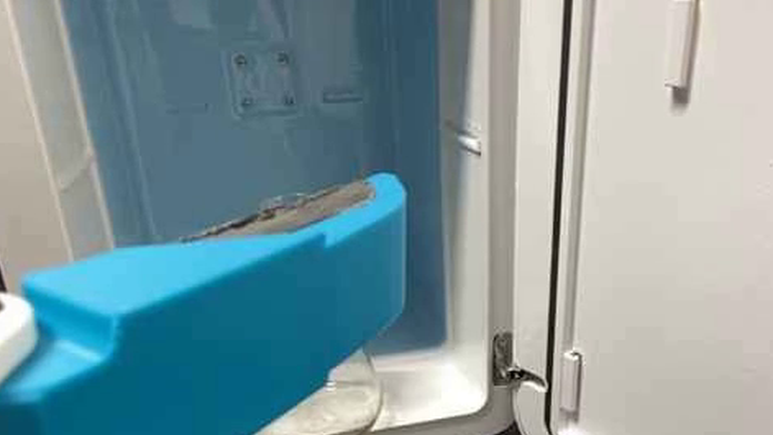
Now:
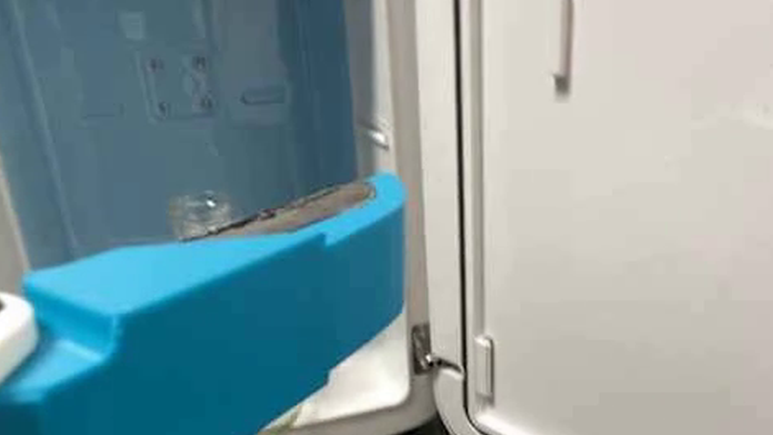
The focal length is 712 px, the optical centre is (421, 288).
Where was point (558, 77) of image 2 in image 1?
[677, 88]
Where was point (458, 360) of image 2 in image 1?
[542, 372]
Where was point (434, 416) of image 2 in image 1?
[512, 427]
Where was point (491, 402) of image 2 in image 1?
[575, 418]
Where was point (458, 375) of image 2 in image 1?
[541, 387]
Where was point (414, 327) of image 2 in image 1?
[495, 336]
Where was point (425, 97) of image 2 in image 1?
[524, 103]
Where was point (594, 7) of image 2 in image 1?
[722, 16]
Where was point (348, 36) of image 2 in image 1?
[441, 38]
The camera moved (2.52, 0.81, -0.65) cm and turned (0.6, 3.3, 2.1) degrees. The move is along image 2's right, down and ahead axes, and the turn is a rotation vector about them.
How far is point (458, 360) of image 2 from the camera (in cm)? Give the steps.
In image 1: (542, 372)
Lens distortion: small
Corrected for the turn = (542, 372) rotated by (-0.6, -3.3, -2.1) degrees = (503, 375)
Shift in x = 503 - 458 = 45 px
Pixels from centre = 503 - 421 = 82 px
Depth = (focal length * move right - pixels from centre * move ahead) / shift = (712 * 2.52 - 82 * (-0.65)) / 45 = (1794.24 - (-53.3)) / 45 = 1847.54 / 45 = 41.1 cm
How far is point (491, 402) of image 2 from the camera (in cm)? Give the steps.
In image 1: (575, 418)
Lens distortion: small
Corrected for the turn = (575, 418) rotated by (-0.6, -3.3, -2.1) degrees = (538, 419)
Shift in x = 538 - 491 = 47 px
Pixels from centre = 538 - 421 = 117 px
Depth = (focal length * move right - pixels from centre * move ahead) / shift = (712 * 2.52 - 117 * (-0.65)) / 47 = (1794.24 - (-76.05)) / 47 = 1870.29 / 47 = 39.8 cm
